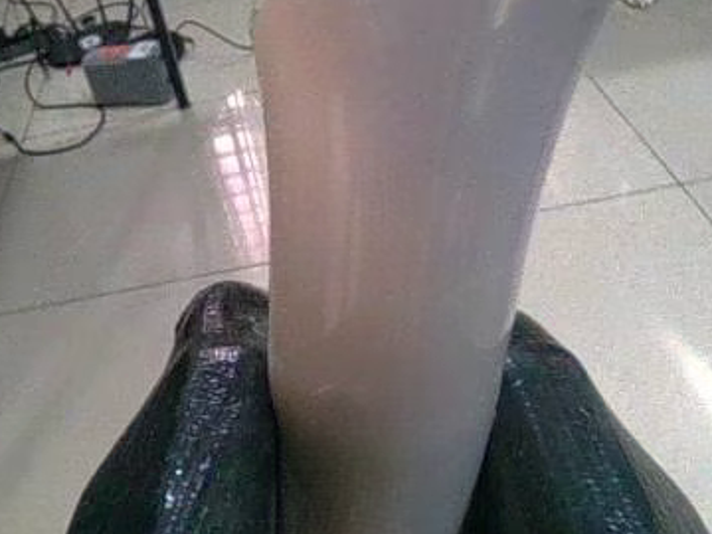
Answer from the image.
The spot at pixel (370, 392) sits 6.2 cm from the camera.
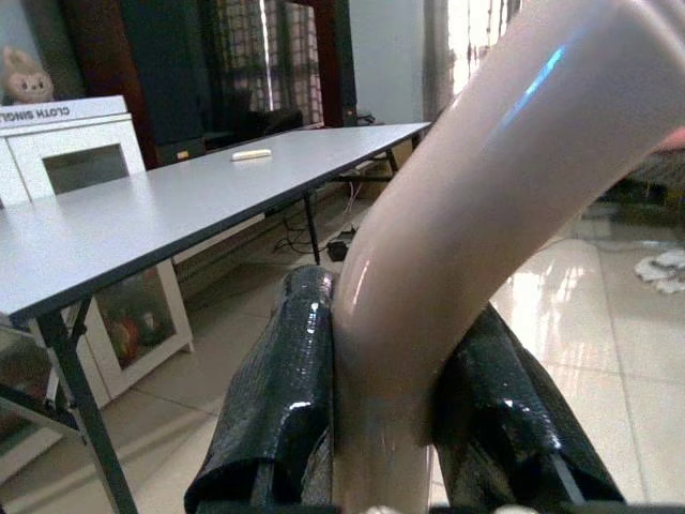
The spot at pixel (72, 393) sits 58.0 cm from the camera.
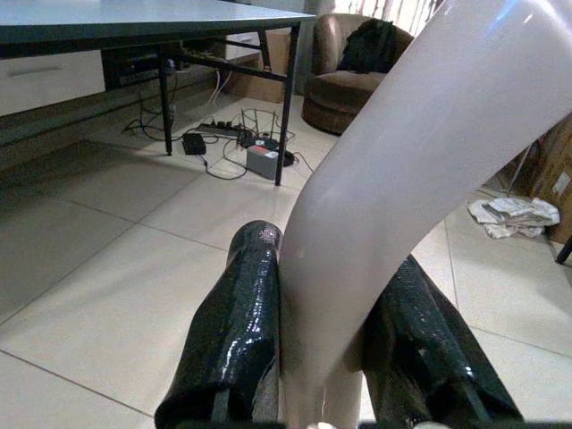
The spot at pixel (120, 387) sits 71.1 cm from the camera.
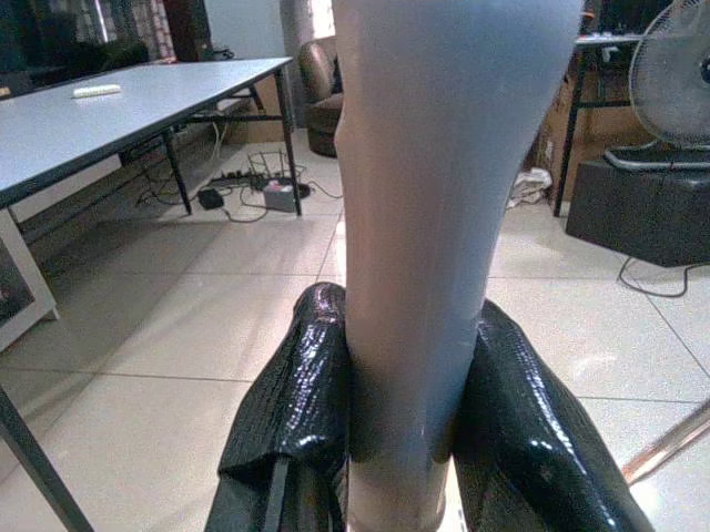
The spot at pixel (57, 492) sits 70.5 cm from the camera.
